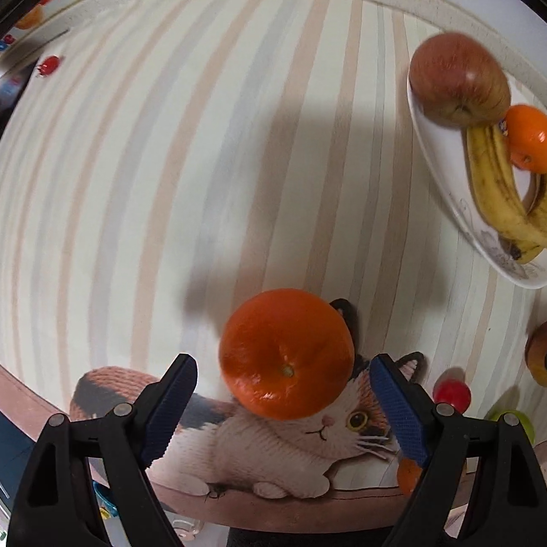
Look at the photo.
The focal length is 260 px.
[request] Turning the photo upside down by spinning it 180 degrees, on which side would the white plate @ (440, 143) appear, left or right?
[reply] left
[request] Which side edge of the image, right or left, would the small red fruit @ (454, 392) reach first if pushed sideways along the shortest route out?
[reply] right
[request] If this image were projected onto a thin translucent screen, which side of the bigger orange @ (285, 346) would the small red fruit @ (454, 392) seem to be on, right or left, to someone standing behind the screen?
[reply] left
